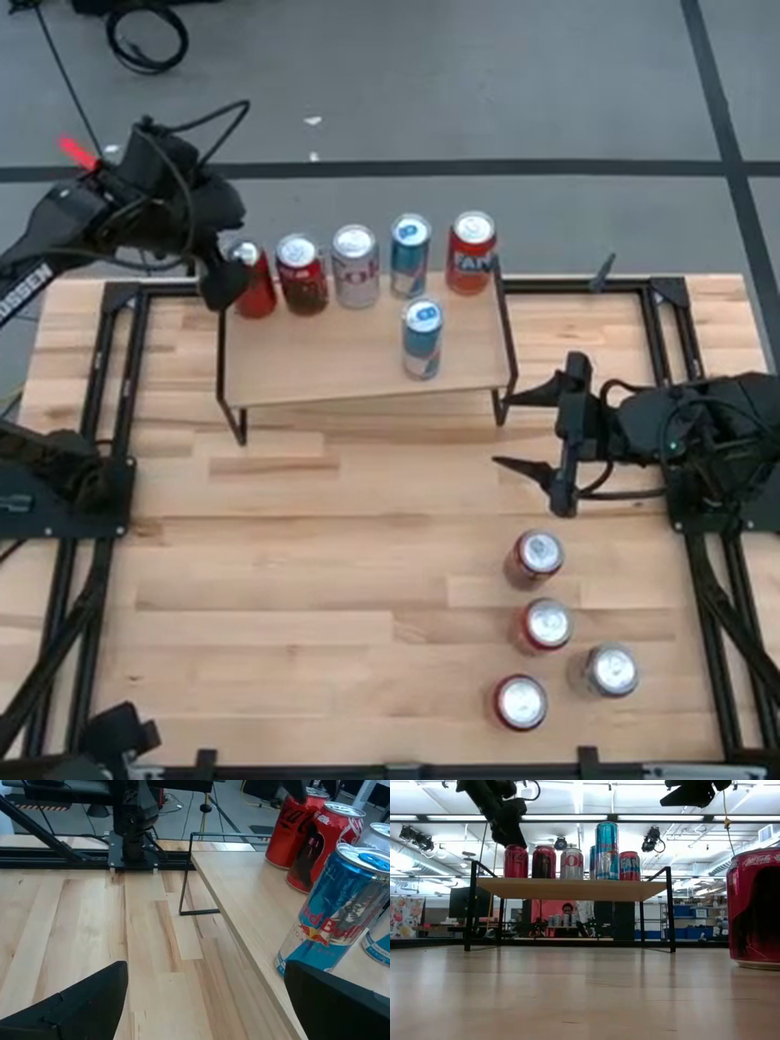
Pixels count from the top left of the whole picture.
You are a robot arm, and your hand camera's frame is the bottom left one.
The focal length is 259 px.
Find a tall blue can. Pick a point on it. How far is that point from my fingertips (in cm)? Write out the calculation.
Where the fingertips would meet: pixel (209, 969), depth ≈ 10.9 cm
Tall blue can: pixel (334, 911), depth ≈ 20.5 cm
Ahead = object depth − fingertip depth = 20.5 − 10.9 = 9.6 cm
Right of the fingertips ≈ 10.9 cm
Down from the fingertips ≈ -2.9 cm
Total distance = √(ahead² + right² + down²) = √(9.6² + 10.9² + (-2.9)²) = 14.8 cm
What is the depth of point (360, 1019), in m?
0.07
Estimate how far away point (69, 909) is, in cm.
52.3
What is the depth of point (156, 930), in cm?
51.2
